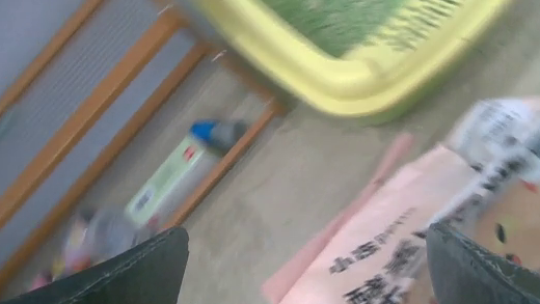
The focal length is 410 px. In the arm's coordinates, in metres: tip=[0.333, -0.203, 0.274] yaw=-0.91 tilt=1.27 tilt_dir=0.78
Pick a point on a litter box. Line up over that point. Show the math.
Litter box: pixel (354, 6)
Where the gripper would land: (375, 272)
Offset right in the image ≈ -0.039 m
Offset up in the image ≈ 0.331 m
Image right, in the arm's axes = (cos(yaw), sin(yaw)) = (cos(-0.91), sin(-0.91)) = (0.614, -0.790)
Image up, in the arm's axes = (-sin(yaw), cos(yaw)) = (0.790, 0.614)
Move = offset right * image right + offset up * image up = -0.039 * (0.614, -0.790) + 0.331 * (0.790, 0.614) = (0.238, 0.234) m
Goal = tip + move = (0.333, -0.203) + (0.238, 0.234) = (0.571, 0.031) m
Length of the move = sqrt(0.238^2 + 0.234^2) = 0.334 m
Lined up to begin with (within 0.02 m)? 0.334 >= 0.02, so no
